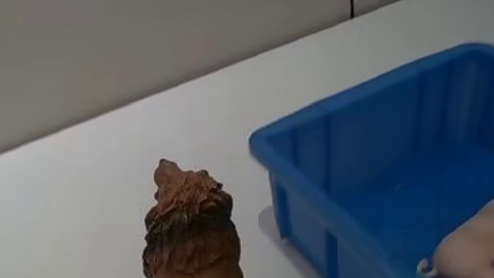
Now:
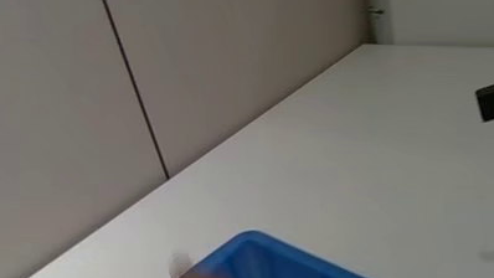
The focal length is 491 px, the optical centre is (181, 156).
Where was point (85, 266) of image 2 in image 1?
[263, 70]
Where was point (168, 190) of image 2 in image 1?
[355, 24]
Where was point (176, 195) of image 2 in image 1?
[365, 29]
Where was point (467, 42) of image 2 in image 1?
out of view
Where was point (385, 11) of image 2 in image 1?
out of view
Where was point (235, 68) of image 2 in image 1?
out of view
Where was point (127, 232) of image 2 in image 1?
[309, 51]
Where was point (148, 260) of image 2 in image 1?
[331, 76]
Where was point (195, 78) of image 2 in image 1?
out of view
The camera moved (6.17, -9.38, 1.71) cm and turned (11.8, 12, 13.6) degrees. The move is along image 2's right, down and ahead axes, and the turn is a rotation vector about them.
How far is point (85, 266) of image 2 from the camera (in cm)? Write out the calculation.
Match in image 1: (263, 70)
Lens distortion: small
With the camera's turn undone = (263, 70) rotated by (-11.8, -12, -13.6) degrees = (149, 167)
Parallax in y = 167 - 266 = -99 px
Pixels from centre = 167 - 156 = 11 px
Depth = (focal length × move down - pixels from centre × move ahead) / parallax = (491 × (-9.38) - 11 × 1.71) / (-99) = (-4605.58 - 18.81) / (-99) = -4624.39 / (-99) = 46.7 cm
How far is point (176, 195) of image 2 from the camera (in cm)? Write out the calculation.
Match in image 1: (365, 29)
Lens distortion: small
With the camera's turn undone = (365, 29) rotated by (-11.8, -12, -13.6) degrees = (231, 111)
Parallax in y = 111 - 195 = -84 px
Pixels from centre = 111 - 156 = -45 px
Depth = (focal length × move down - pixels from centre × move ahead) / parallax = (491 × (-9.38) - (-45) × 1.71) / (-84) = (-4605.58 - (-76.95)) / (-84) = -4528.63 / (-84) = 53.9 cm
